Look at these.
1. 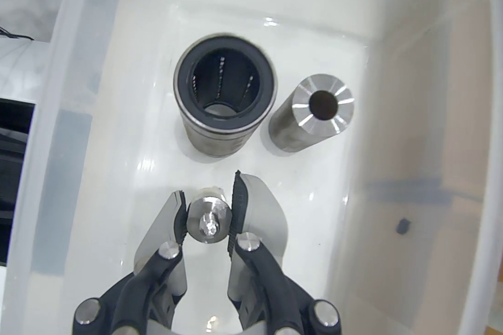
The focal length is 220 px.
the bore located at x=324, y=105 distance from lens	131 millimetres
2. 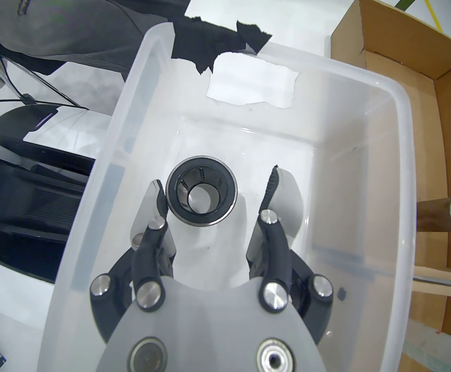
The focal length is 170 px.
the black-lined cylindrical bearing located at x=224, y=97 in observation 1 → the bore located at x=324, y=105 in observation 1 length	66 millimetres
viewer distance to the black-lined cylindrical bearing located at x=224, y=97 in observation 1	155 millimetres
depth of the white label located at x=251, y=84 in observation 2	144 millimetres
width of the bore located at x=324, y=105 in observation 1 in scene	17 millimetres
